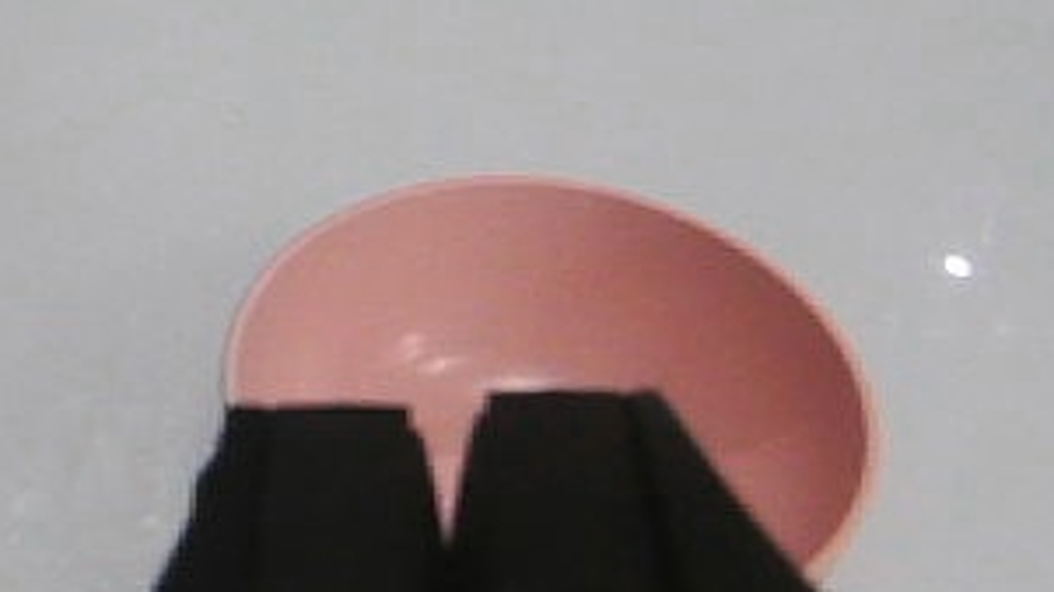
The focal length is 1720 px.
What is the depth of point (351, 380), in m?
0.393
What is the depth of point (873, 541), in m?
0.398
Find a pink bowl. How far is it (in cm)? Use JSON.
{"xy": [435, 296], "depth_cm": 40.8}
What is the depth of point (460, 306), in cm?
40.9
